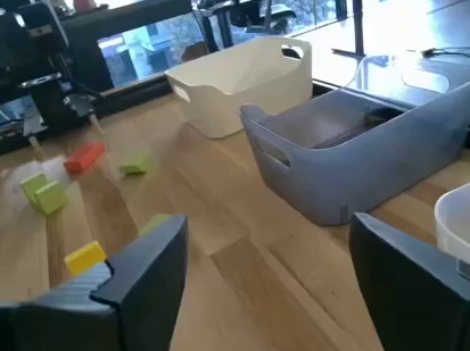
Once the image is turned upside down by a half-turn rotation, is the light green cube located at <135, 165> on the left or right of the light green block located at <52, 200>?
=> Left.
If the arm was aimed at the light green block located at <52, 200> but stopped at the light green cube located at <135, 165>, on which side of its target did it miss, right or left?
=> Right.
